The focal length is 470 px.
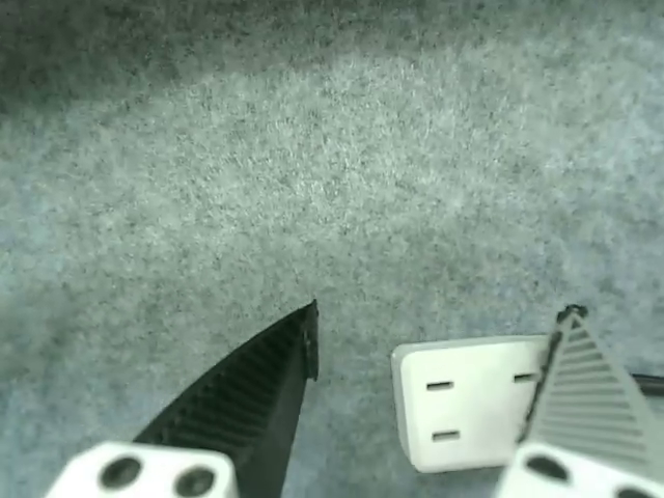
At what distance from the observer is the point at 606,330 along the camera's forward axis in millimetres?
133

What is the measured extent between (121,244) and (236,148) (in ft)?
0.155

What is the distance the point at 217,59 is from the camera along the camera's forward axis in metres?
0.150

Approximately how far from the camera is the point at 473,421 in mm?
115

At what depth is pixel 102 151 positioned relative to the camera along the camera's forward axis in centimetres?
15.2

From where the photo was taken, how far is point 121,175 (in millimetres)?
151

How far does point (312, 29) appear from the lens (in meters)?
0.147

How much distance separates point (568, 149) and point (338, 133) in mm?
68

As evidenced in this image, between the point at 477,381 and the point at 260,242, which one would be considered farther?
the point at 260,242

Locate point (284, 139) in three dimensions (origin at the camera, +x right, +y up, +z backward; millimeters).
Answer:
(-15, 34, -146)

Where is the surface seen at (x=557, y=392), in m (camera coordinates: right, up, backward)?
(0.044, -0.028, -0.091)

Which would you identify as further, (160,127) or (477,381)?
(160,127)

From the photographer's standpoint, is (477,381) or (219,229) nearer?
(477,381)

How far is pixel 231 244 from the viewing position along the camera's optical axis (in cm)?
14.6

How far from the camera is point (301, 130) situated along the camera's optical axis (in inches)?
5.74

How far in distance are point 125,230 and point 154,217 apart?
0.010 m

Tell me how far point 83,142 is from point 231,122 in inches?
1.95

